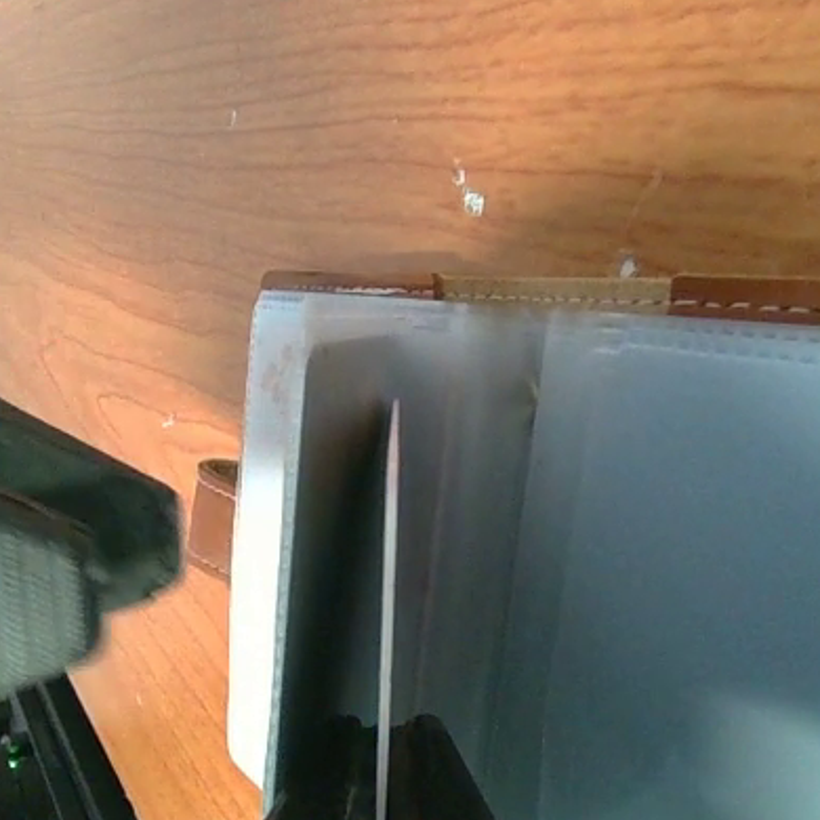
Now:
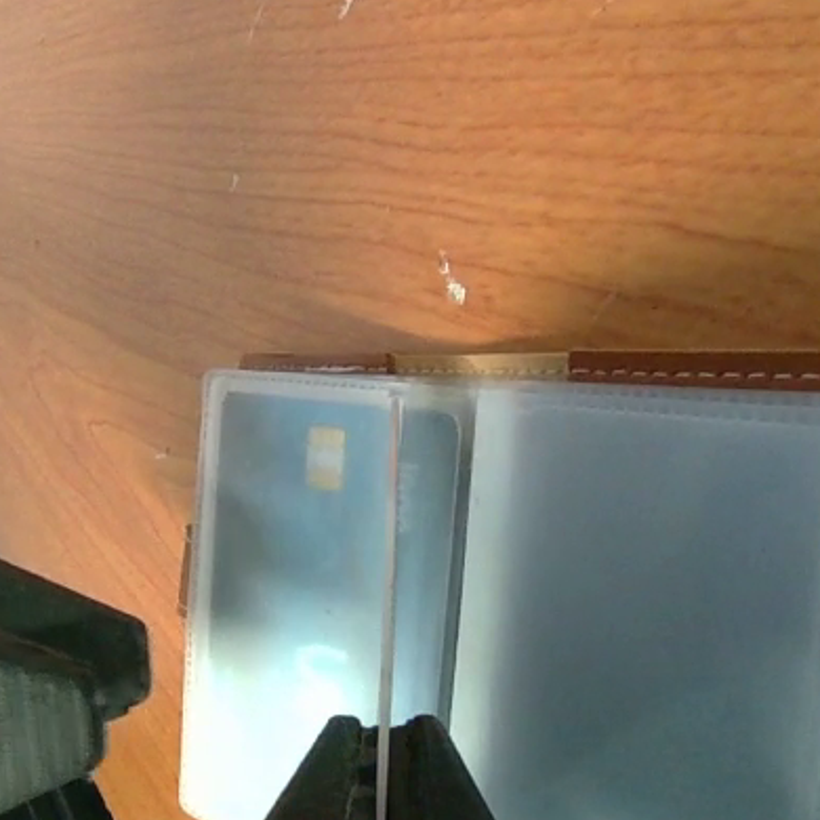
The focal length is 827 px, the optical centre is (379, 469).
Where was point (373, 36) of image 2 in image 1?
out of view
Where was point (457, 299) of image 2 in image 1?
[474, 211]
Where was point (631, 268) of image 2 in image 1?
[678, 143]
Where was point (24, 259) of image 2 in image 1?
[32, 235]
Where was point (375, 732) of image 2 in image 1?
on the gripper
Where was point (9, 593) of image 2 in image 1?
moved
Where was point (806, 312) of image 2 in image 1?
out of view
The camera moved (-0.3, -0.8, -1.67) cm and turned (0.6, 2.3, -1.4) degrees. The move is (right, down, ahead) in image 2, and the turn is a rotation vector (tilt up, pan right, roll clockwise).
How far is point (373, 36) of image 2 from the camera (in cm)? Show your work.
Match in image 1: out of view, so can't triangulate
Estimated depth ≈ 15.8 cm
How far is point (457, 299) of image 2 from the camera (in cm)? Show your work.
Match in image 1: (474, 211)
Lens distortion: small
With the camera's turn undone = (474, 211) rotated by (-0.6, -2.3, 1.4) degrees = (446, 223)
Shift in y = 223 − 299 = -76 px
Pixels from centre = 223 − 469 = -246 px
Depth = (focal length × move down − pixels from centre × move ahead) ÷ shift = (827 × (-0.8) − (-246) × (-1.67)) ÷ (-76) = (-661.6 − 410.82) ÷ (-76) = -1072.42 ÷ (-76) = 14.1 cm
